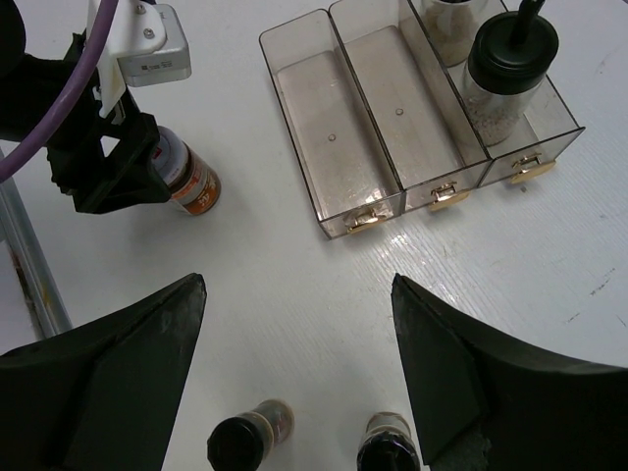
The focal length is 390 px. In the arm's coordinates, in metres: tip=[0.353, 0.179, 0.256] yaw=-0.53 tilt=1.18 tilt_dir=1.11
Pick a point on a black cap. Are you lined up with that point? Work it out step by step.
Black cap: at (504, 68)
Going straight down, the gripper lands at: (347, 327)
Error right in the picture ≈ 0.136 m
Error up in the picture ≈ 0.187 m
Picture right, in the arm's axes = (cos(yaw), sin(yaw)) = (cos(-0.53), sin(-0.53)) = (0.863, -0.506)
Picture up, in the arm's axes = (-sin(yaw), cos(yaw)) = (0.506, 0.863)
Move = error right × picture right + error up × picture up = 0.136 × (0.863, -0.506) + 0.187 × (0.506, 0.863) = (0.212, 0.093) m
Goal = tip + move = (0.353, 0.179) + (0.212, 0.093) = (0.565, 0.272) m
Length of the move = √(0.212² + 0.093²) = 0.232 m
Lined up (within 0.02 m)? 0.232 ≥ 0.02, so no
